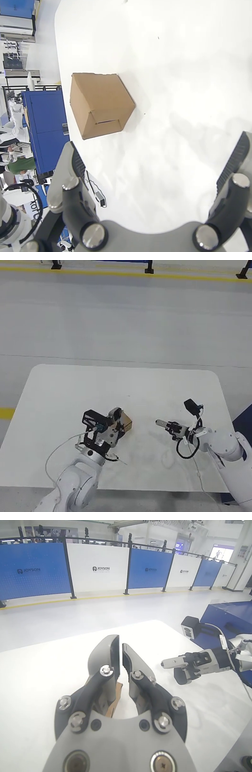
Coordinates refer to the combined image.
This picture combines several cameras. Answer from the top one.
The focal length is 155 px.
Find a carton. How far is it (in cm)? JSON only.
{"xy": [100, 105], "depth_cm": 22.9}
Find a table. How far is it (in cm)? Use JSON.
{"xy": [195, 34], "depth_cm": 16.4}
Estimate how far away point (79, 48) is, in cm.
42.3
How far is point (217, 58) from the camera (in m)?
0.152
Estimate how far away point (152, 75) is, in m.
0.225
